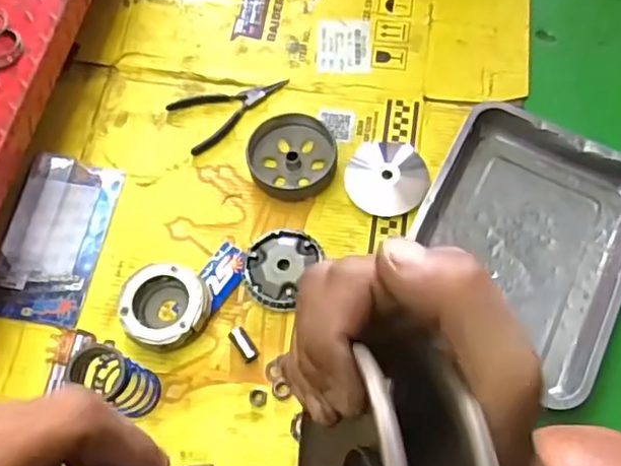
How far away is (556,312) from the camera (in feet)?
2.485

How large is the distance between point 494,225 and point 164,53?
55.7 centimetres

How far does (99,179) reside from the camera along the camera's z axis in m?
0.874

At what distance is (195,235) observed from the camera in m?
0.833

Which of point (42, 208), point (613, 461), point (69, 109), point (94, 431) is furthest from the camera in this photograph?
point (69, 109)

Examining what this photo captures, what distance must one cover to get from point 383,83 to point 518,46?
217mm

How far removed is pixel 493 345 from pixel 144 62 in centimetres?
89.3

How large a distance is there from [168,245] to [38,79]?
0.255 m

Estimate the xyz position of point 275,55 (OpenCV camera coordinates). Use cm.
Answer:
(-5.1, -26.8, 95.8)

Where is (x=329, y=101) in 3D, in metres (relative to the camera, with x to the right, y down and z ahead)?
(0.029, -0.192, 0.916)

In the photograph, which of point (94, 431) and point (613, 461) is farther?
point (613, 461)

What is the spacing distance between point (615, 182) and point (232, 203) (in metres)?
0.521

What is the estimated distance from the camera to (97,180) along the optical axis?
874 mm

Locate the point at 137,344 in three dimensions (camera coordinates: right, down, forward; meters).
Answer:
(-0.206, 0.134, 0.763)

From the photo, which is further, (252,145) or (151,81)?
(151,81)

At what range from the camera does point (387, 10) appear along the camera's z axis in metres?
0.993

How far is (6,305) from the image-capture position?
0.809 meters

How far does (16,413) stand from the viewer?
0.175 metres

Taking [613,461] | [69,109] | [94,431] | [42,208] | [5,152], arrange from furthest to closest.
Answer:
[69,109], [42,208], [5,152], [613,461], [94,431]

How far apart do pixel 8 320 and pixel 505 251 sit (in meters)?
0.634

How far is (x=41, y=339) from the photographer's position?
78.4 cm

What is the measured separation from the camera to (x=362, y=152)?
876 millimetres

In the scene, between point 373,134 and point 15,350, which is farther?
point 373,134
